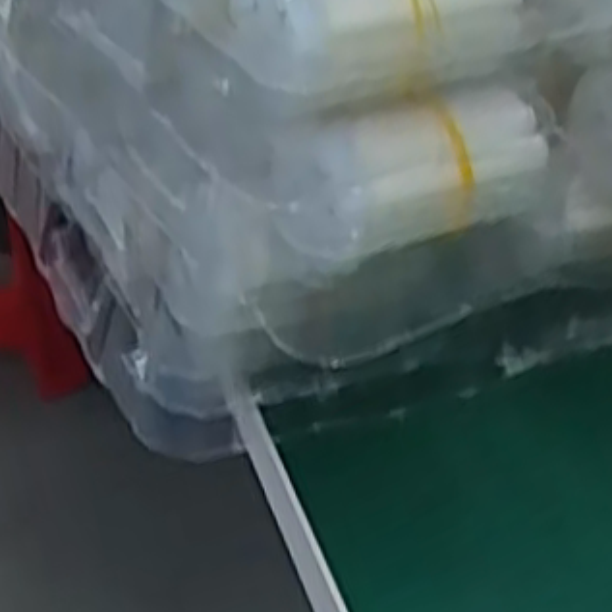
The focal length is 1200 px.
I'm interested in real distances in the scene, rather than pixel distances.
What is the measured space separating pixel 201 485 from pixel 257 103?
762mm

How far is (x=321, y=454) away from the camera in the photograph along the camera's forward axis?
1.159 ft

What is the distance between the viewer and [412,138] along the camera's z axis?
11.46 inches

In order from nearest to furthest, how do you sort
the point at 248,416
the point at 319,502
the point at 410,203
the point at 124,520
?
the point at 410,203, the point at 248,416, the point at 319,502, the point at 124,520

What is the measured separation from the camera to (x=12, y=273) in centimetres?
113.1

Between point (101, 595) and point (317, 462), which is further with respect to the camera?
point (101, 595)

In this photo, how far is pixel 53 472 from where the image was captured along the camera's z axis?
1.043 metres

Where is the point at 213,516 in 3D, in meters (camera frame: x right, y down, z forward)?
(-0.078, 0.179, 1.025)

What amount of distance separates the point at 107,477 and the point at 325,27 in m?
0.803

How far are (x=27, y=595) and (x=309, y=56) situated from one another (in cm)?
85.9

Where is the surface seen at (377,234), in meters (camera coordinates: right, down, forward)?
(0.017, -0.017, 0.290)

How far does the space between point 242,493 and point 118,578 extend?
12.8 cm

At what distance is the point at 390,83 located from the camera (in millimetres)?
290

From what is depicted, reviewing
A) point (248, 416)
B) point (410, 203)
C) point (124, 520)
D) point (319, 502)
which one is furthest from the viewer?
point (124, 520)

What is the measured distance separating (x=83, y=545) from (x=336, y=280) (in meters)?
0.792

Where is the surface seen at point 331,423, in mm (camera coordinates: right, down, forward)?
(7, 34, 351)

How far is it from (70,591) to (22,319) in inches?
9.82

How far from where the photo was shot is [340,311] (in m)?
0.313

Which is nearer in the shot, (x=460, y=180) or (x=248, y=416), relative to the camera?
(x=460, y=180)

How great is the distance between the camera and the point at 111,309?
0.354 m

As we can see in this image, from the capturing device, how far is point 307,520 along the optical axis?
0.371 meters

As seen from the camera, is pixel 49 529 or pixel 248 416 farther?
pixel 49 529

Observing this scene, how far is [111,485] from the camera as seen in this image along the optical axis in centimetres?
102.7
